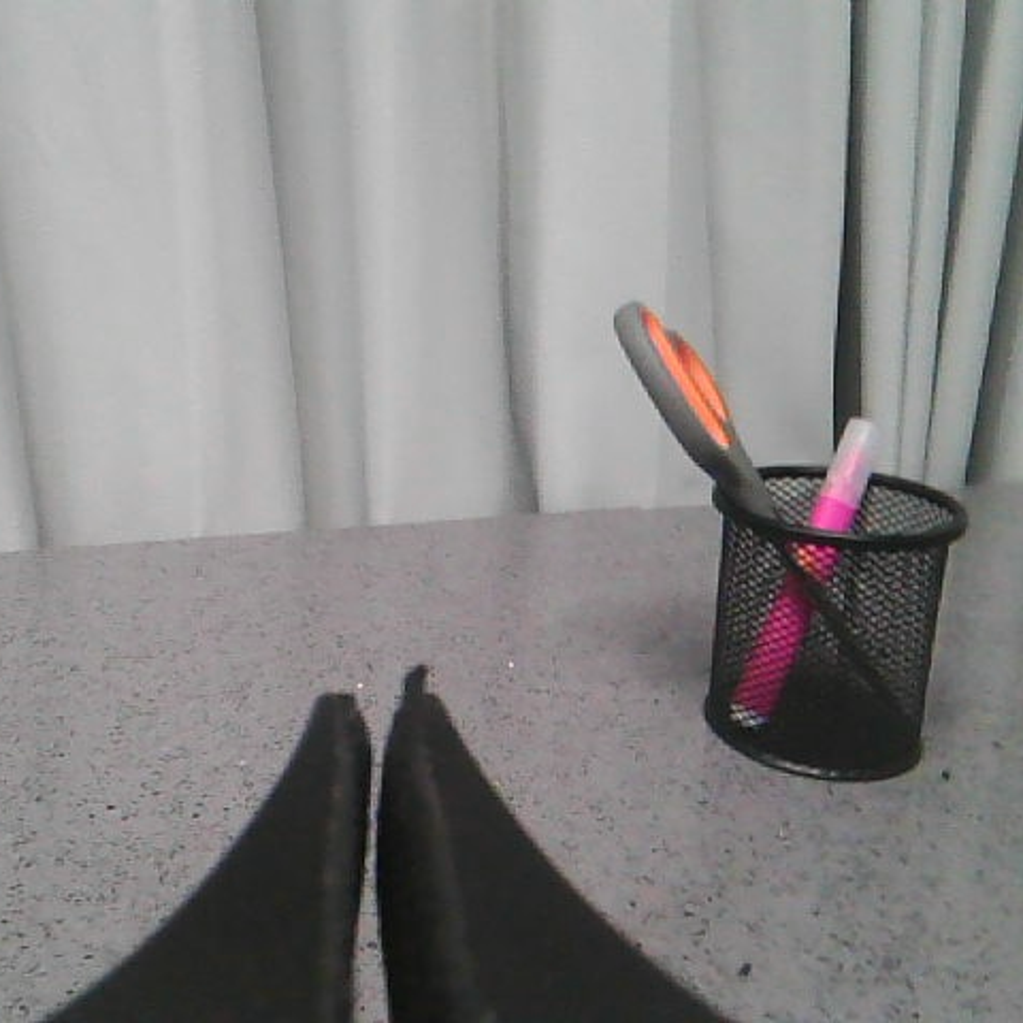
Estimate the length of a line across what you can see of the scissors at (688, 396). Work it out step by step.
True size: about 9.2 cm
Endpoints: (632, 303), (758, 513)
Apparent size = sqrt((758 - 632)^2 + (513 - 303)^2) = 245 px
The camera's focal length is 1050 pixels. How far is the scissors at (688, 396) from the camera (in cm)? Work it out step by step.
Depth = focal length * true size / apparent size = 1050 * 9.2 / 245 = 39.4 cm
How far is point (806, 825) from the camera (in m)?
0.366
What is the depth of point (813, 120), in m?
0.674
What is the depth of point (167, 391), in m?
0.613
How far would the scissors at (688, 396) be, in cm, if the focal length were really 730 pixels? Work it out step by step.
Depth = focal length * true size / apparent size = 730 * 9.2 / 245 = 27.4 cm
